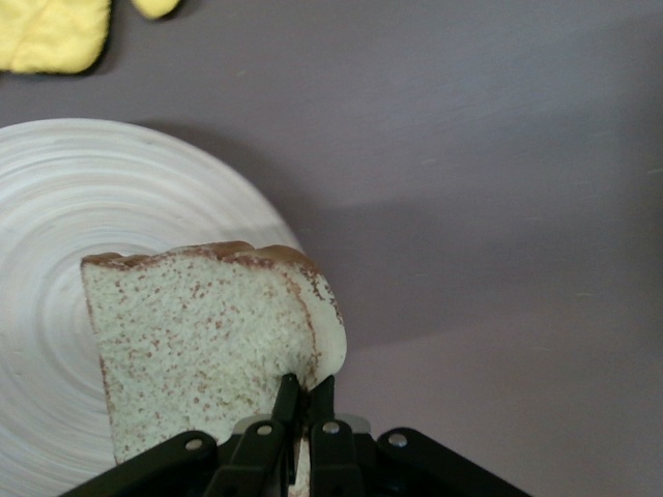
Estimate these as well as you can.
**how far the plate seen at (x=62, y=229) from the bread seen at (x=197, y=342)**
181 millimeters

**how far the surface at (x=638, y=92) from the surface at (x=426, y=470)**
326 millimeters

**how far the surface at (x=452, y=475) from the surface at (x=155, y=271)**
132 millimeters

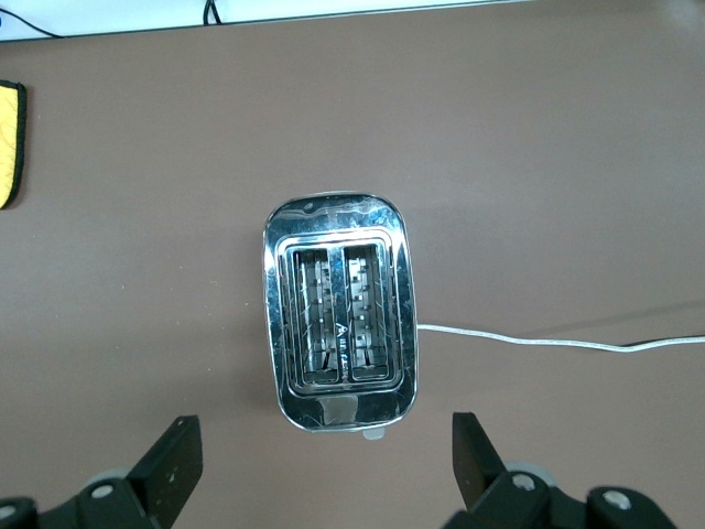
**how far the toaster seen at (x=339, y=320) from the surface at (x=468, y=196)**
297 millimeters

**how far the surface at (x=627, y=30) from the surface at (x=583, y=439)**
604 millimeters

**how far the surface at (x=11, y=351) from the surface at (x=422, y=305)**
605 millimeters

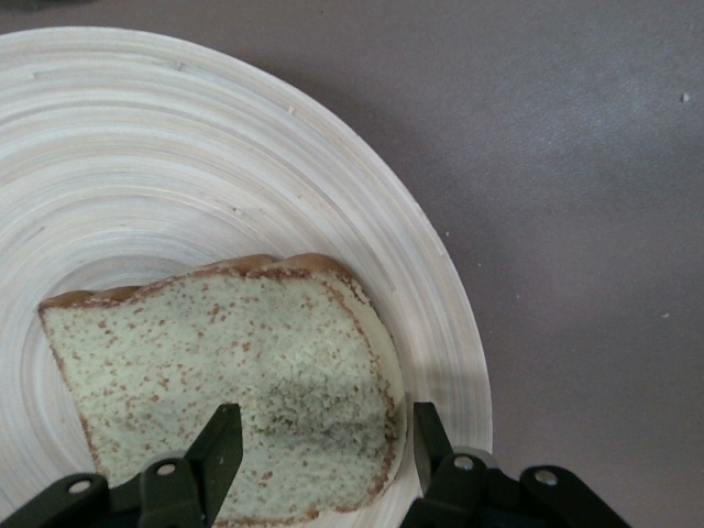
**how far the plate seen at (x=165, y=142) from the bread seen at (x=221, y=374)**
90 millimeters

**how far the surface at (x=473, y=431) from the surface at (x=674, y=402)**
101 millimeters

**how far the surface at (x=153, y=23) from the surface at (x=174, y=470)**
183 millimeters

